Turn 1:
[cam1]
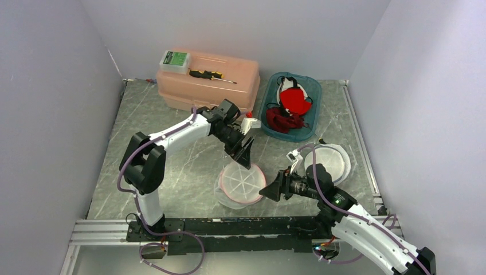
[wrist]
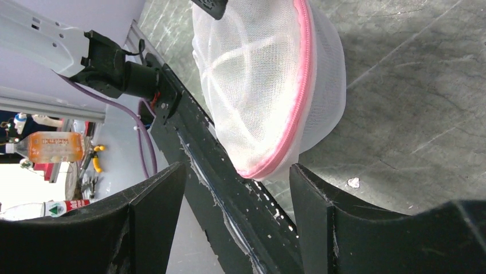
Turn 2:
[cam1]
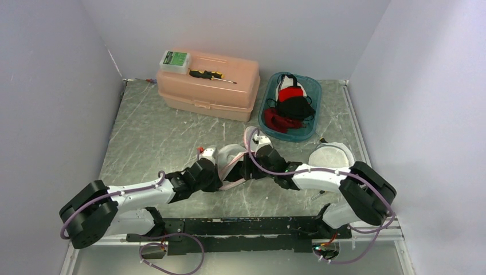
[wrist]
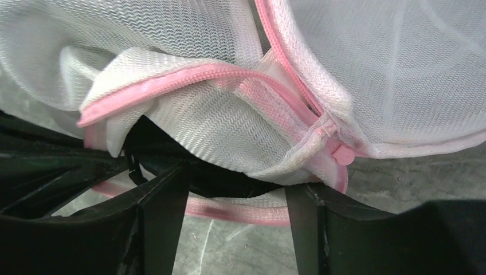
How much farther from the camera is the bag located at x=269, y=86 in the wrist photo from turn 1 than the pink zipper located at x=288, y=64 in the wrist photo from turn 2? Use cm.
5.0 cm.
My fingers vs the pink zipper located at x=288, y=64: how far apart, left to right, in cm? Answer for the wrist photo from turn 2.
Right: 2.1 cm.
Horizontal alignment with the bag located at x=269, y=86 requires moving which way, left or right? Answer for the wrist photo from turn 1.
Right.
